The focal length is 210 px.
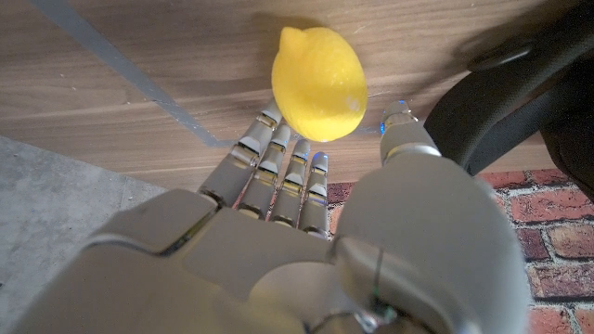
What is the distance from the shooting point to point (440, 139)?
168mm

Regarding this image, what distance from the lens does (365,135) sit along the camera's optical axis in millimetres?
269

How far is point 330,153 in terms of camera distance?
1.046 feet

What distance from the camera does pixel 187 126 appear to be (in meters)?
0.228

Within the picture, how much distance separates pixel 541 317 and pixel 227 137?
2.056ft

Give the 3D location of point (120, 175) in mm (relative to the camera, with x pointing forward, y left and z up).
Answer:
(355, 311, -3)

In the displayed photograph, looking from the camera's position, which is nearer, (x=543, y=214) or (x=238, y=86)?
(x=238, y=86)

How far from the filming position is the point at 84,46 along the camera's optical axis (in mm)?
136

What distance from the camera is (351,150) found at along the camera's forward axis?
31.1 centimetres

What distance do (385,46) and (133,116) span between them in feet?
0.776

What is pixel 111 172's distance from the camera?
341 mm

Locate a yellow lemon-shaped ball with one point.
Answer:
(319, 83)

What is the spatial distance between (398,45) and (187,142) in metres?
0.245

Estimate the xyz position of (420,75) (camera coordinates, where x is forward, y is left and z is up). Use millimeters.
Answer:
(171, -100, 75)

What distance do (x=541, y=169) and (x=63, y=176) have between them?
0.882m

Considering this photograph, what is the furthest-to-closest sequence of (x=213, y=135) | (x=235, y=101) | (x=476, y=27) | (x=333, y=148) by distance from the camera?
(x=333, y=148)
(x=213, y=135)
(x=235, y=101)
(x=476, y=27)

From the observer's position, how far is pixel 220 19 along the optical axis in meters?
0.121

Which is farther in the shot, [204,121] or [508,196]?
[508,196]
